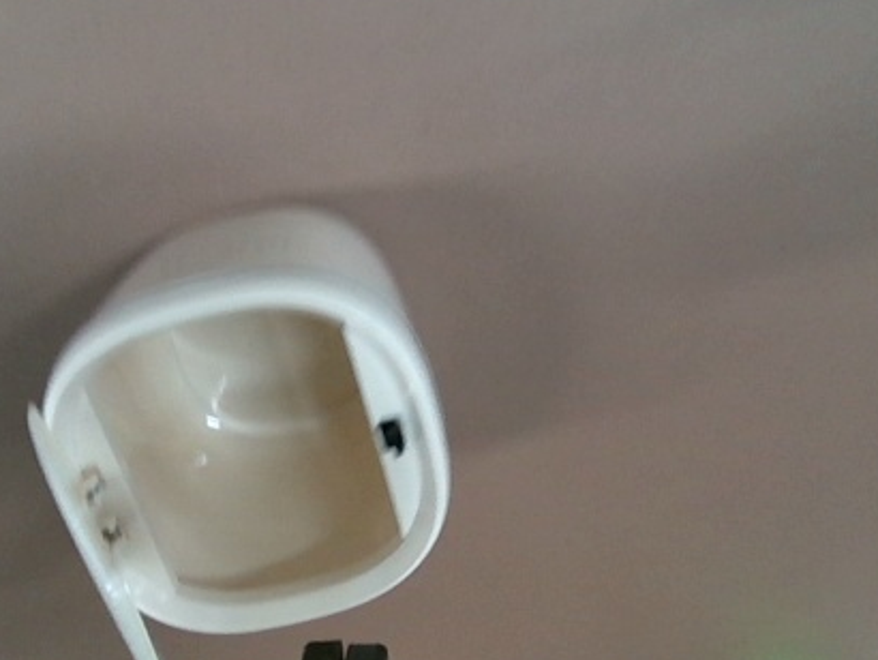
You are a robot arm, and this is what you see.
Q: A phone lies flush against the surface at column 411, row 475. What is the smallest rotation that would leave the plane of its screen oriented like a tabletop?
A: roughly 7°
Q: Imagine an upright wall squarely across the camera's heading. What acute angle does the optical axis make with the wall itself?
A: roughly 23°
